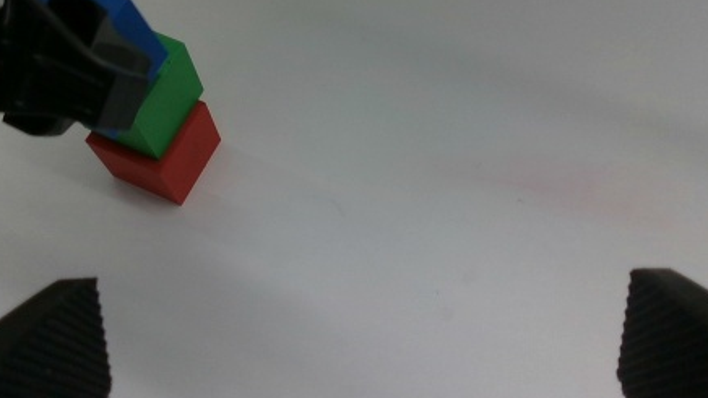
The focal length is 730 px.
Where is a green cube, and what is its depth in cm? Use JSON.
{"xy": [164, 96], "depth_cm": 40.0}
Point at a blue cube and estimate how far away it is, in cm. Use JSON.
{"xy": [125, 13], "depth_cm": 33.9}
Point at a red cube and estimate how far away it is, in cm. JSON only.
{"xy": [159, 155], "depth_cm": 42.0}
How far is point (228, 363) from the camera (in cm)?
40.7
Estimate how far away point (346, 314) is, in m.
0.42
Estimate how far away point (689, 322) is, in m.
0.10
